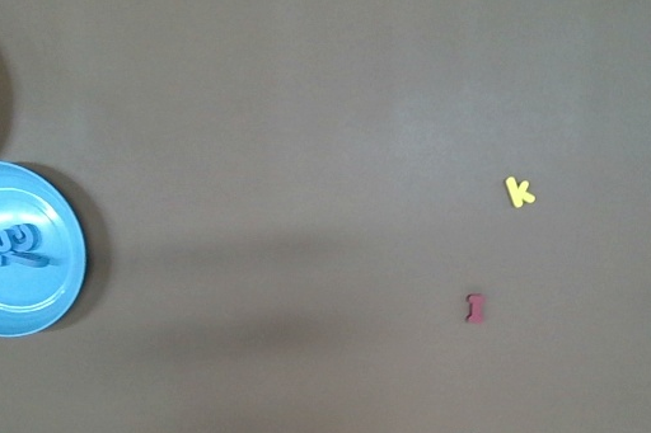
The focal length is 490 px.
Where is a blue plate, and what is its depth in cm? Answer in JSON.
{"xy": [9, 250], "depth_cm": 55.7}
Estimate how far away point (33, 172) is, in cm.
55.2
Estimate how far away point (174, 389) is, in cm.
58.4
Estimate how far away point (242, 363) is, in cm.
57.4
